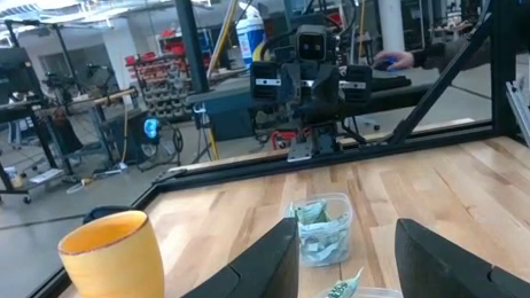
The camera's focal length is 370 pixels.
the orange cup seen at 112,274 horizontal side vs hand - Left
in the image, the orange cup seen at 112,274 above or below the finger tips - Below
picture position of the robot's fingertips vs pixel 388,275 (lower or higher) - Higher
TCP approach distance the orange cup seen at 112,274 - 0.17 metres
